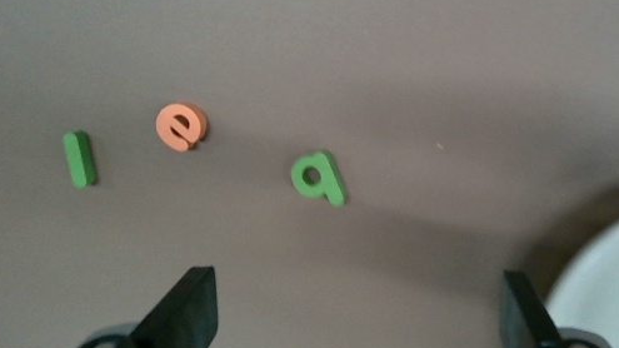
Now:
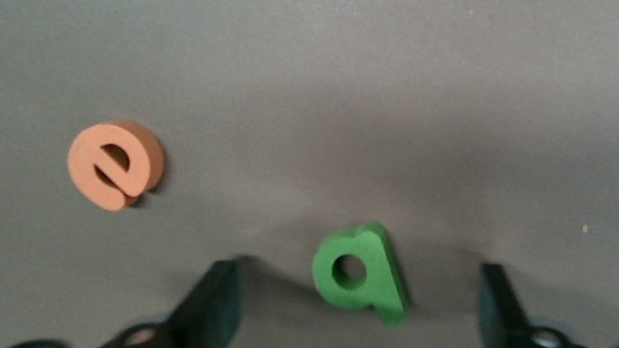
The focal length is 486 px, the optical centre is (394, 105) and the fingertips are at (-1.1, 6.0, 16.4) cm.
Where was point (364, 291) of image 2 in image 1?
[320, 187]
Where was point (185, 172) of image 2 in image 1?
[218, 128]
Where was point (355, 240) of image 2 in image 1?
[313, 159]
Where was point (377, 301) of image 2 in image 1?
[328, 192]
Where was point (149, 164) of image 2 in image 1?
[200, 126]
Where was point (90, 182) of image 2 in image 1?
[168, 135]
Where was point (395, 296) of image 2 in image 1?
[338, 190]
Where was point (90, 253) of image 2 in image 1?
[169, 176]
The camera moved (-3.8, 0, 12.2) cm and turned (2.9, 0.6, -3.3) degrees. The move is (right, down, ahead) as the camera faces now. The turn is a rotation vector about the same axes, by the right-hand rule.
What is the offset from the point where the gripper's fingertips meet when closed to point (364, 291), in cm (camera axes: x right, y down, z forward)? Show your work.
Same point in image 1: (320, 187)
Lens distortion: small
Corrected for the turn = (320, 187) rotated by (-2.9, -0.6, 3.3) degrees = (309, 208)
Parallax in y = 208 - 291 = -83 px
Pixels from centre = 208 - 105 = 103 px
Depth = (focal length * move down - pixels from centre * move ahead) / parallax = (486 * 0 - 103 * 12.2) / (-83) = (0 - 1256.6) / (-83) = -1256.6 / (-83) = 15.1 cm
Right of the camera = (x - centre x) * depth / focal length = (364 - 394) * 15.1 / 486 = -0.9 cm
Down from the camera = (y - centre y) * depth / focal length = (291 - 105) * 15.1 / 486 = 5.8 cm
From the fingertips = (right, down, depth) - fingertips = (-0.9, 5.8, 15.1) - (-1.1, 6.0, 16.4) = (0.2, -0.2, -1.3) cm
Between the fingers? yes
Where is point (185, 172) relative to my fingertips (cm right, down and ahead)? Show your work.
Same point in image 1: (218, 128)
Lens distortion: small
Corrected for the turn = (218, 128) rotated by (-2.9, -0.6, 3.3) degrees = (210, 142)
Parallax in y = 142 - 172 = -30 px
Pixels from centre = 142 - 105 = 37 px
Depth = (focal length * move down - pixels from centre * move ahead) / parallax = (486 * 0 - 37 * 12.2) / (-30) = (0 - 451.4) / (-30) = -451.4 / (-30) = 15.0 cm
Right of the camera = (x - centre x) * depth / focal length = (185 - 394) * 15.0 / 486 = -6.5 cm
Down from the camera = (y - centre y) * depth / focal length = (172 - 105) * 15.0 / 486 = 2.1 cm
From the fingertips = (right, down, depth) - fingertips = (-6.5, 2.1, 15.0) - (-1.1, 6.0, 16.4) = (-5.4, -3.9, -1.4) cm
Between the fingers? no
